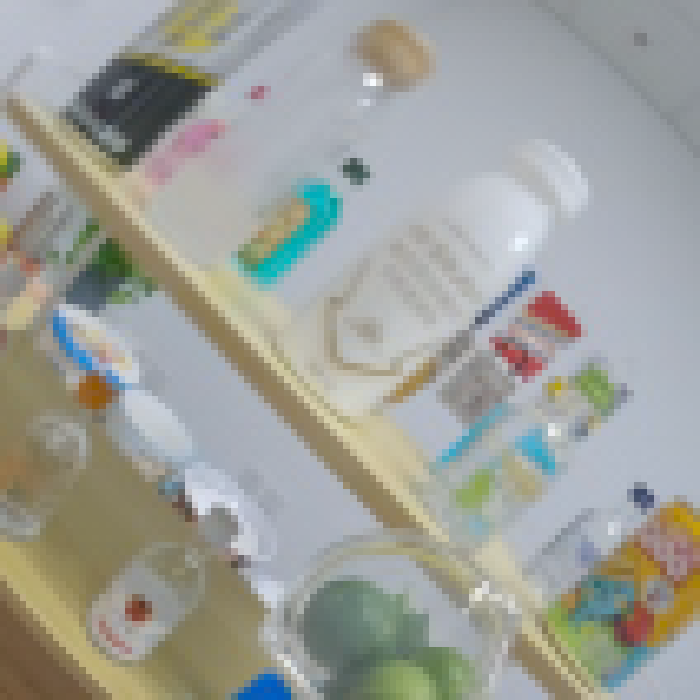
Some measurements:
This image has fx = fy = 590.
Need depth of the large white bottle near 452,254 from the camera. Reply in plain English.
The large white bottle near 452,254 lies at roughly 225 millimeters from the camera.

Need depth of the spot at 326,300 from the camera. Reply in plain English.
The spot at 326,300 lies at roughly 236 millimeters from the camera.

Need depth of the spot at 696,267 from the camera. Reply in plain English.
The spot at 696,267 lies at roughly 1961 millimeters from the camera.

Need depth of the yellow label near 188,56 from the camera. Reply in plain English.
The yellow label near 188,56 lies at roughly 243 millimeters from the camera.

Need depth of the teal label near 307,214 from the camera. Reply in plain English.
The teal label near 307,214 lies at roughly 346 millimeters from the camera.

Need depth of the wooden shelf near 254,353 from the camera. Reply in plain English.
The wooden shelf near 254,353 lies at roughly 216 millimeters from the camera.

